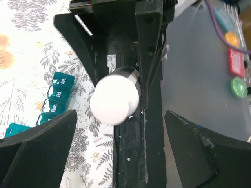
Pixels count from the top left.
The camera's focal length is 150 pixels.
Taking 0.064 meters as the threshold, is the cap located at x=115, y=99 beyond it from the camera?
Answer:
Yes
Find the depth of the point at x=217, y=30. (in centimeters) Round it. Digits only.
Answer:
61
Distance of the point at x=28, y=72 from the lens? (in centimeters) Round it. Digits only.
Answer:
31
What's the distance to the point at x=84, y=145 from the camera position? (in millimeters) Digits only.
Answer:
308
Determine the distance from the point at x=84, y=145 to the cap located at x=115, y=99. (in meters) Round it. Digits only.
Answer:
0.21
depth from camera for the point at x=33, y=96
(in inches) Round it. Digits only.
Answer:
12
